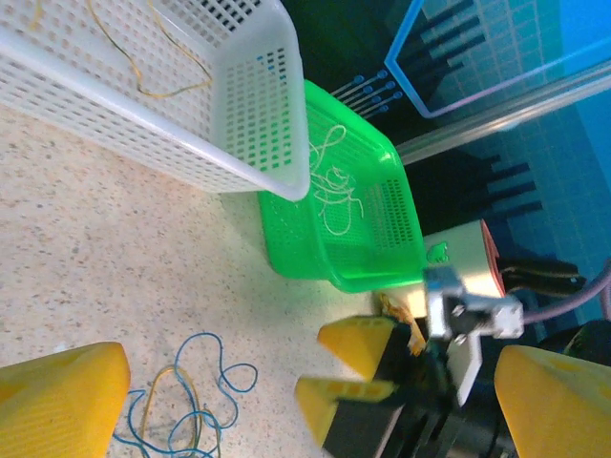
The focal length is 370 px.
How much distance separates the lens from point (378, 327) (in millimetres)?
309

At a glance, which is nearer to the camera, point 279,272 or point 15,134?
point 15,134

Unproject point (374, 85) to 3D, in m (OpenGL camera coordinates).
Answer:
(0.131, 0.270, -0.699)

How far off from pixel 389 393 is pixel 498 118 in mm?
745

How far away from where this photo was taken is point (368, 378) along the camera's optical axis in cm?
31.6

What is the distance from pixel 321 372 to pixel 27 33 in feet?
1.499

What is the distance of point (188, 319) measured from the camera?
33.9cm

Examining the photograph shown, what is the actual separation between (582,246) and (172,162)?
721 mm

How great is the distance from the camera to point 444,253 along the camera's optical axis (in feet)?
2.173

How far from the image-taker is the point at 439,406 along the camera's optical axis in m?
0.222

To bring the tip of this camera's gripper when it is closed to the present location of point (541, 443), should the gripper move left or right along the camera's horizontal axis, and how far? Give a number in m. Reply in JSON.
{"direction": "right", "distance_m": 0.048}

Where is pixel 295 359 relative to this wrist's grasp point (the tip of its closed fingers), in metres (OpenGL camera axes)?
(-0.013, -0.124, -0.356)

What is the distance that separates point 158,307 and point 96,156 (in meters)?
0.137

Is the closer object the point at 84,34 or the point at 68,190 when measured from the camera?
the point at 68,190

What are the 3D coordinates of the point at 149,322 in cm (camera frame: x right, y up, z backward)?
(-12.9, -7.8, -30.6)

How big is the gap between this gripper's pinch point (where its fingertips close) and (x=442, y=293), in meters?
0.165

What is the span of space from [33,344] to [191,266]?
0.143m

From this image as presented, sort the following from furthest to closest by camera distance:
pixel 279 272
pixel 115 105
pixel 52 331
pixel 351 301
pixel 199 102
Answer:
pixel 351 301
pixel 279 272
pixel 199 102
pixel 52 331
pixel 115 105

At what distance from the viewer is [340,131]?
1.890ft

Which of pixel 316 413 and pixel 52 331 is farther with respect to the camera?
pixel 52 331

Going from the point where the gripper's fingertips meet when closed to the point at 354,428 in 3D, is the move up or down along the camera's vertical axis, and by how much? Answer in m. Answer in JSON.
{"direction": "down", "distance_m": 0.083}

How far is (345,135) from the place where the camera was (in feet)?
1.956

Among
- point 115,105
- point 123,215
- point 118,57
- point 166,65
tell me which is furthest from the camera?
point 166,65

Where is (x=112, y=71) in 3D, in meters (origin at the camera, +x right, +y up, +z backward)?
(-0.176, 0.143, -0.335)

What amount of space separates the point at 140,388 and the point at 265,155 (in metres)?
0.246

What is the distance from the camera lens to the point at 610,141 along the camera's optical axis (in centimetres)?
68.1

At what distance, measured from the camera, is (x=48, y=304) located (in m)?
0.250
